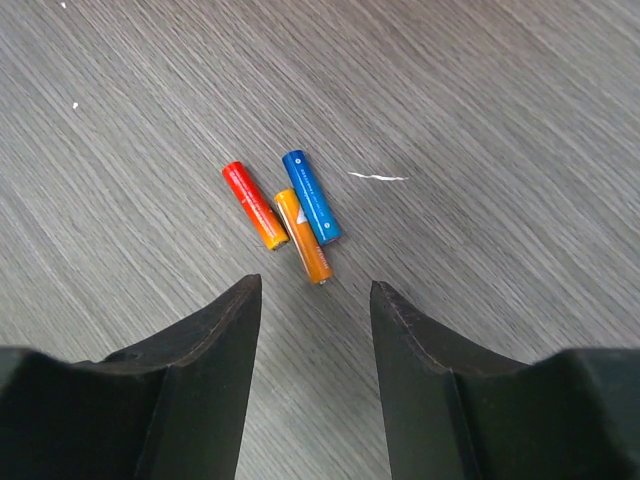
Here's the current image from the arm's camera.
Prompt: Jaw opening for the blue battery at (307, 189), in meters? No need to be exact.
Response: Around 0.01 m.

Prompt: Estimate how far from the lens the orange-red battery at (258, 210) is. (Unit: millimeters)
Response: Around 170 mm.

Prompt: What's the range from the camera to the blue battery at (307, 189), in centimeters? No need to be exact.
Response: Around 17 cm.

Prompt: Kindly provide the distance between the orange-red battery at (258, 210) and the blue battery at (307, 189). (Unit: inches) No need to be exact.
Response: Around 1 in.

